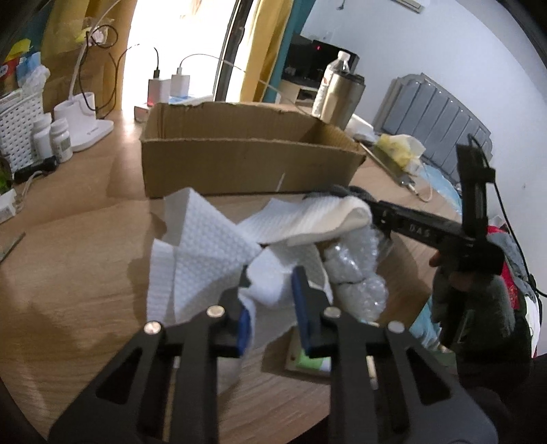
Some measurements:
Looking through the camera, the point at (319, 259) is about 14 centimeters away.
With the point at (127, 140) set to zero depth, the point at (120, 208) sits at -8 centimeters.
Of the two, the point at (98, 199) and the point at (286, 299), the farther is the point at (98, 199).
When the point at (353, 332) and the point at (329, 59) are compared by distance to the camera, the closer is the point at (353, 332).
